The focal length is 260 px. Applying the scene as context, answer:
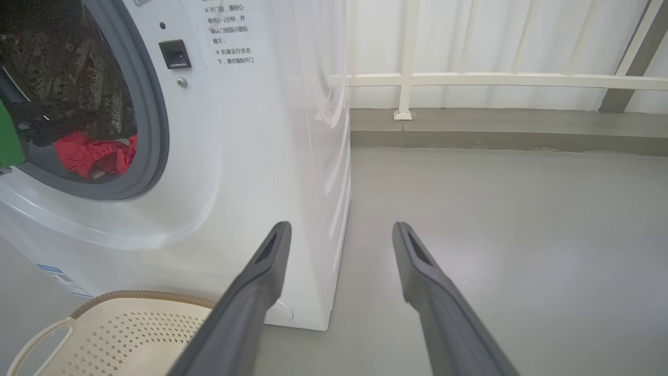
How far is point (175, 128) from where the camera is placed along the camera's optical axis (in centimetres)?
26.5

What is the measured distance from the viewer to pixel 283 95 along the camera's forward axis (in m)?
0.21

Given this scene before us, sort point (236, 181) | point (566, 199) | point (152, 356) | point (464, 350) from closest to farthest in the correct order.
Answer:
point (464, 350) → point (236, 181) → point (152, 356) → point (566, 199)

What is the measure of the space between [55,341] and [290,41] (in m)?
0.56

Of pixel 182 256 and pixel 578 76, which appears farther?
pixel 578 76

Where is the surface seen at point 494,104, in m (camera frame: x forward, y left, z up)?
(1.151, -0.747, 0.479)

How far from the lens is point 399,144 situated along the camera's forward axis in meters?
1.08

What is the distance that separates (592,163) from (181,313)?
1.35 m

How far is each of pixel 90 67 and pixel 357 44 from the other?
2.879ft

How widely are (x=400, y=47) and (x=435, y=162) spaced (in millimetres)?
486

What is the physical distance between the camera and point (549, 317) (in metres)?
0.48

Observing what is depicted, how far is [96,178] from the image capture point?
1.184ft

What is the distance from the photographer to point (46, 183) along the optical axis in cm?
35.1

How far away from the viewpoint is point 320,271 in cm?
37.6

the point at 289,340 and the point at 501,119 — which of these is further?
the point at 501,119

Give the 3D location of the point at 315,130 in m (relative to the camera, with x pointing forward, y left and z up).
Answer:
(0.308, 0.020, 0.094)

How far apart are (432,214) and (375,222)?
0.566 feet

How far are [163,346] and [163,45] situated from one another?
0.53 metres

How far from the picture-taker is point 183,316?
43.7 centimetres

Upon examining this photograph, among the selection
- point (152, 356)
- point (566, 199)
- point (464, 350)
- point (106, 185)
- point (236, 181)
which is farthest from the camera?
point (566, 199)

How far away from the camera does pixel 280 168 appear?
0.25m

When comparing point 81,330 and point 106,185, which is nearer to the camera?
point 106,185

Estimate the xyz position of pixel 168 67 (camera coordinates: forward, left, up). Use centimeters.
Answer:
(22.1, 14.5, 12.6)
